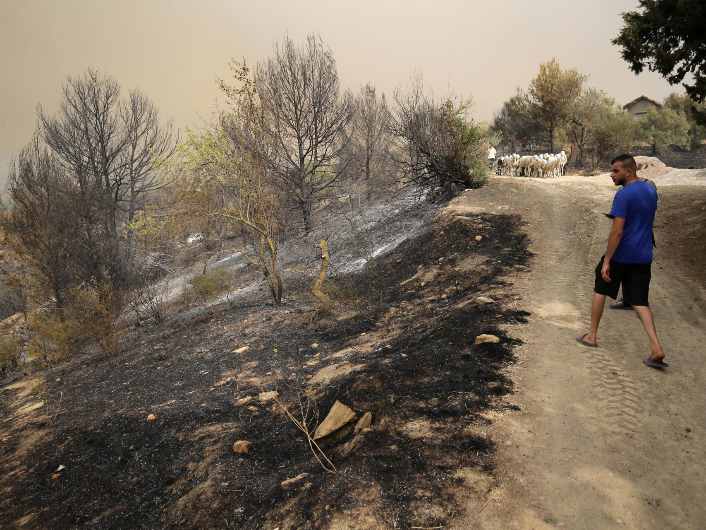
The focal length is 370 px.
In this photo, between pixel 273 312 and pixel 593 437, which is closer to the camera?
pixel 593 437

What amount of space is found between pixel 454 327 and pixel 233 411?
270 cm

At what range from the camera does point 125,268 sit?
12659 millimetres

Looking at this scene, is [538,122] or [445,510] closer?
[445,510]

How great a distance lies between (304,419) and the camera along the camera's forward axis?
304 cm

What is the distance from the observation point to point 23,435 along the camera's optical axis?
4774 mm

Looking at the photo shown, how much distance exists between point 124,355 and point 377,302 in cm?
529

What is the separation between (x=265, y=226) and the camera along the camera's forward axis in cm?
786

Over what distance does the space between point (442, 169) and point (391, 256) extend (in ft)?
14.1

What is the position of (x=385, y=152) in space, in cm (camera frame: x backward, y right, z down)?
(-1723, 151, -520)

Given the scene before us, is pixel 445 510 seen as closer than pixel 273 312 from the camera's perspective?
Yes

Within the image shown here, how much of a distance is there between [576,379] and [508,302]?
1.84 metres

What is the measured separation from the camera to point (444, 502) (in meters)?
2.10

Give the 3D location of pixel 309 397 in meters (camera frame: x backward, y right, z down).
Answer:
(-3.86, -0.44, 1.36)

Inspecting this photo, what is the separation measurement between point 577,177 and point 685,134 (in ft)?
55.9

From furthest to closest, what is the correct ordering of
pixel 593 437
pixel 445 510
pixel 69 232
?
pixel 69 232 → pixel 593 437 → pixel 445 510

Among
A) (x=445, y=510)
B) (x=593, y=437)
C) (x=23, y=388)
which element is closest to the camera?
(x=445, y=510)

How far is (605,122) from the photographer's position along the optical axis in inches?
834

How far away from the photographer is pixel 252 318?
8.34 metres

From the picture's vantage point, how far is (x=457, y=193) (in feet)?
40.0

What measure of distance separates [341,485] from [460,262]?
5680 mm

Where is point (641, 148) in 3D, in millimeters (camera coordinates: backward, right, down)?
(-24700, 19689, -7958)

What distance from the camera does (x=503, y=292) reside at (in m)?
5.26
